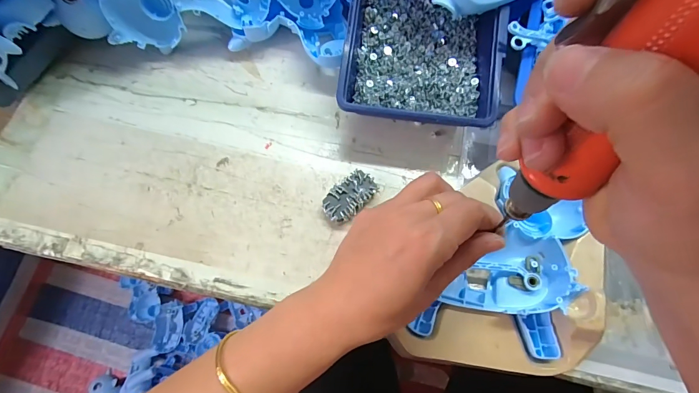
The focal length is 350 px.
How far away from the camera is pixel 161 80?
0.389 metres

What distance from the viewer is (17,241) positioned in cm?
32.7

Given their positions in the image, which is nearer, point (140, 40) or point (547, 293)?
point (547, 293)

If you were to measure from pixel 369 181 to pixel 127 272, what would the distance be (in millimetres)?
236

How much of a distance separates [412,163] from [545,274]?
152 millimetres

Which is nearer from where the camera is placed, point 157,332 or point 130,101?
point 130,101

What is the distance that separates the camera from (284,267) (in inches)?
12.58

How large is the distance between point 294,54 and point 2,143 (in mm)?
313

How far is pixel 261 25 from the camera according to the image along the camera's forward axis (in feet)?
1.220

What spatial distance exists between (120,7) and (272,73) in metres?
0.154

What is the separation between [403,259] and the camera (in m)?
0.196

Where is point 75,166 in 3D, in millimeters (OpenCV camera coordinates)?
(-274, -30, 350)

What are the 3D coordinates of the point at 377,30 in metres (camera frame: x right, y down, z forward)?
(0.028, -0.165, 0.348)

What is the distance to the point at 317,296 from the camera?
0.223m

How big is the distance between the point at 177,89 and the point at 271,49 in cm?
11.3

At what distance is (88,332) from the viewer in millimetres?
962

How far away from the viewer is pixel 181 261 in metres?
0.322

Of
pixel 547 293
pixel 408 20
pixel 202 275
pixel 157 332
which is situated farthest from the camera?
pixel 157 332

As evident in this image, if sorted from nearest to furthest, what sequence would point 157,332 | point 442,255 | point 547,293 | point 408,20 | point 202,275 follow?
point 442,255 → point 547,293 → point 202,275 → point 408,20 → point 157,332

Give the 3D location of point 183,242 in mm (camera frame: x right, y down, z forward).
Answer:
(-155, 43, 328)

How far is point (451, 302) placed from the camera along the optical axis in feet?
0.897

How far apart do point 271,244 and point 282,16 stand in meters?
0.240
